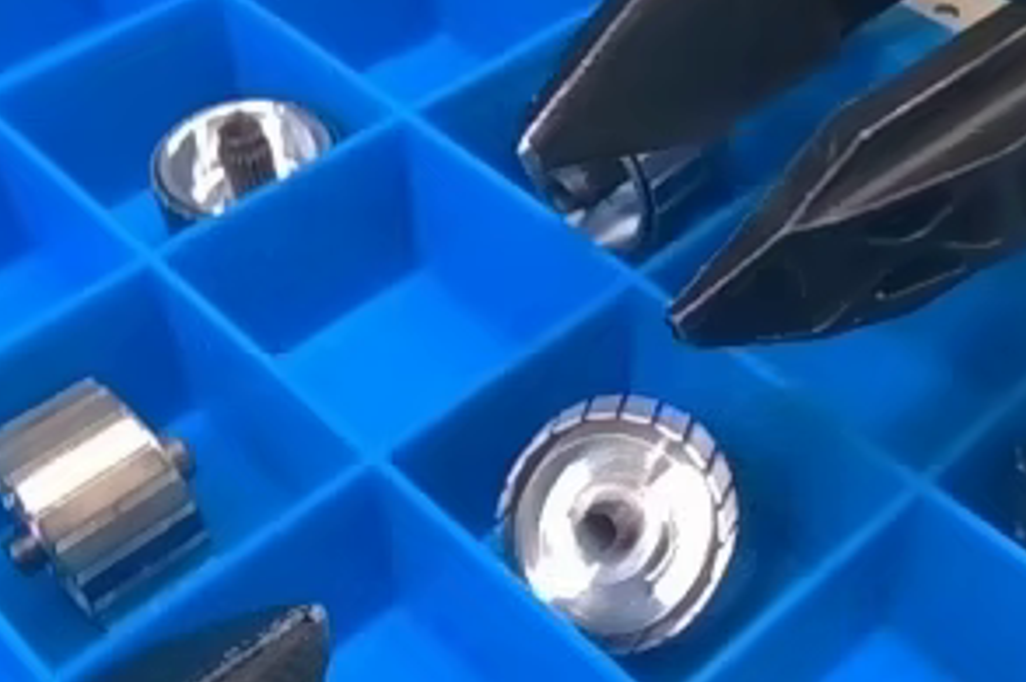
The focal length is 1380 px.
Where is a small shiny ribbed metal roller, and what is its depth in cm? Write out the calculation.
Position in the image: (92, 484)
Opposite edges: (7, 551), (181, 441)
Size in the image = √((181 - 7)² + (551 - 441)²) = 206 px
Physical size ≈ 3.0 cm
Depth = focal length · physical size / size in the image = 1380 · 3.0 / 206 = 20.1 cm
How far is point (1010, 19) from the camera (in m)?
0.15
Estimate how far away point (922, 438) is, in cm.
22.1
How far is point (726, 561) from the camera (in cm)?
19.5
